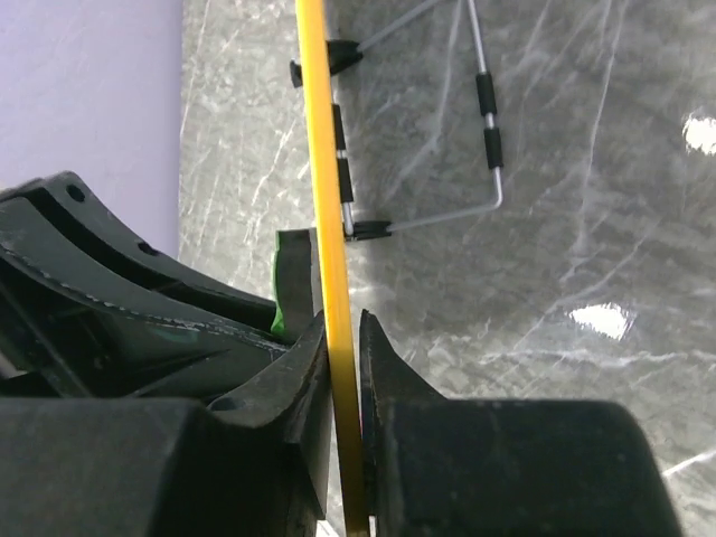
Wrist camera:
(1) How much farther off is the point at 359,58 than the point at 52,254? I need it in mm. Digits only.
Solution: 223
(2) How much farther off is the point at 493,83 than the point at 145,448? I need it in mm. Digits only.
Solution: 254
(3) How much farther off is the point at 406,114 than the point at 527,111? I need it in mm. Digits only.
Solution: 69
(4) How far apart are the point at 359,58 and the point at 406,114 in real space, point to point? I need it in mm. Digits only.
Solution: 71
